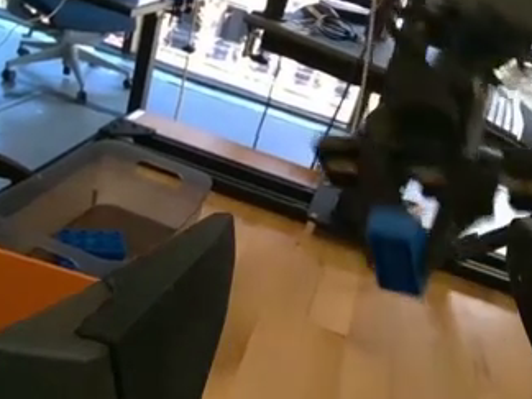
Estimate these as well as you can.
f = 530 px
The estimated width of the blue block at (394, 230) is 37 mm.
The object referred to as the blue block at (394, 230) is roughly 61 mm long.
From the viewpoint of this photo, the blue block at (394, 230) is 376 mm away.
